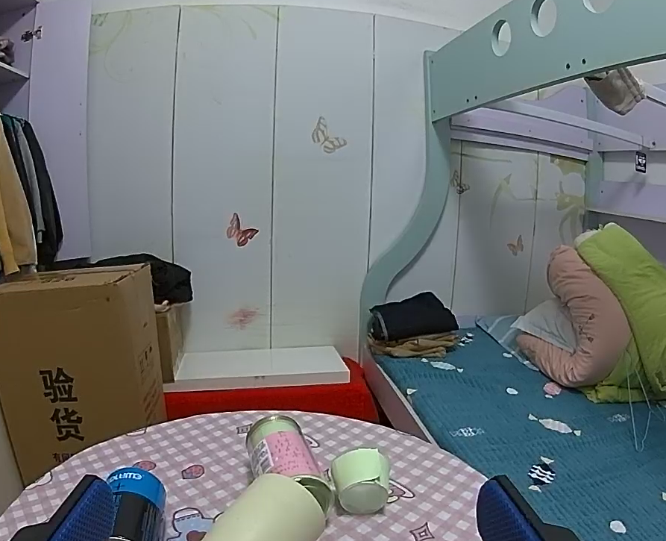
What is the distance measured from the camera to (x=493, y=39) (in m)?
1.265

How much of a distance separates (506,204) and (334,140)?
82.6cm

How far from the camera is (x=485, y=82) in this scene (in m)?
1.358

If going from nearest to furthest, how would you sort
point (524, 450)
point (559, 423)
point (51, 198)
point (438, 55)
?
point (524, 450), point (559, 423), point (51, 198), point (438, 55)

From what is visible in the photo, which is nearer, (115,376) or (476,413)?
(115,376)

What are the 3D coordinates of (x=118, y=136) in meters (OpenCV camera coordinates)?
(-0.841, -0.570, 1.656)

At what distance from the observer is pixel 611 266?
1.433 metres

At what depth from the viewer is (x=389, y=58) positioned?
1.811 m

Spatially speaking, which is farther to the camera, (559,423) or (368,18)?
(368,18)

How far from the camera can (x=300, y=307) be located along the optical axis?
1913 millimetres

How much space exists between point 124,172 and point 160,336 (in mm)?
712

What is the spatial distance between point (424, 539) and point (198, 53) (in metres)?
1.836

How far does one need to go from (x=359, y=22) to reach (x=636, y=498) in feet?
6.317

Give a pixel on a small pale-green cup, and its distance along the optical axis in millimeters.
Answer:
(359, 480), 411 millimeters

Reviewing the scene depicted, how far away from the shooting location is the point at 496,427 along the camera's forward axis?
1.166m

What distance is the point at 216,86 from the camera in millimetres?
1705

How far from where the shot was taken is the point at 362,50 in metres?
1.787

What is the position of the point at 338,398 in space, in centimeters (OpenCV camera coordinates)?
(2.4, 44.5, 155.9)
